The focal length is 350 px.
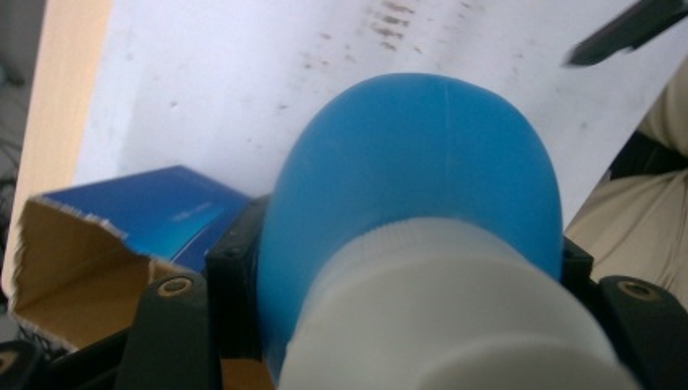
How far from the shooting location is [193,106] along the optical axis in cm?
36.5

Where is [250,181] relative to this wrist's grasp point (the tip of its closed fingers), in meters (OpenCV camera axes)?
(-0.109, -0.021, 0.262)

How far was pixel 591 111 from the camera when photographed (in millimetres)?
315

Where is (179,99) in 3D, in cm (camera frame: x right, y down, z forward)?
(-17.1, -9.9, 36.6)

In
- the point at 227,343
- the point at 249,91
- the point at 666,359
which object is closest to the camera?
the point at 666,359

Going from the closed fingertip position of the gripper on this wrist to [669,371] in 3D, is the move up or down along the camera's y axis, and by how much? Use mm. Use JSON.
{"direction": "down", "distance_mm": 23}

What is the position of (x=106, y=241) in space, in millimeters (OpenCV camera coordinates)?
(-224, 44, 330)

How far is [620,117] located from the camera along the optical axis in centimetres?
31.3

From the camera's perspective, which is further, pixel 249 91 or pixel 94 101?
pixel 94 101

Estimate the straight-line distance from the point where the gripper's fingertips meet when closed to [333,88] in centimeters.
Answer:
25.4

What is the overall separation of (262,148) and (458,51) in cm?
21.1

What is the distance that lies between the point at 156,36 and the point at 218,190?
0.554 feet

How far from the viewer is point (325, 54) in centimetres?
33.5

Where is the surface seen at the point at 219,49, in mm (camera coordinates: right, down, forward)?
(-122, -144, 348)

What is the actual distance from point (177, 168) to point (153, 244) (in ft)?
0.506

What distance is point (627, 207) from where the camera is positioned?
446 mm

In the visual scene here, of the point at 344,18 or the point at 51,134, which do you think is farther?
the point at 51,134

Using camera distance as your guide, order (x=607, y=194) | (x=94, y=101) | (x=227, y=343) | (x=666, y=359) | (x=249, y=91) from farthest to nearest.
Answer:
(x=607, y=194) → (x=94, y=101) → (x=249, y=91) → (x=227, y=343) → (x=666, y=359)

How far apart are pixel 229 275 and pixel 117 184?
248mm

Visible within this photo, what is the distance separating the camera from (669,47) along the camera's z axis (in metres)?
0.296

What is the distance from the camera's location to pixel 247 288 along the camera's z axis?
0.287 ft

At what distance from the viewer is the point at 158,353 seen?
62mm

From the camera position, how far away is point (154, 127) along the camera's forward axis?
0.377m

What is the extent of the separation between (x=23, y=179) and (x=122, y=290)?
0.241 metres

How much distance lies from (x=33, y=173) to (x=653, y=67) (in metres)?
0.652

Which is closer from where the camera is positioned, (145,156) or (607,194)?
(145,156)

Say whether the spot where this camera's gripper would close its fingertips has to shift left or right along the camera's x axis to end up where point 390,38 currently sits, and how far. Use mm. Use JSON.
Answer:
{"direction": "right", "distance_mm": 33}
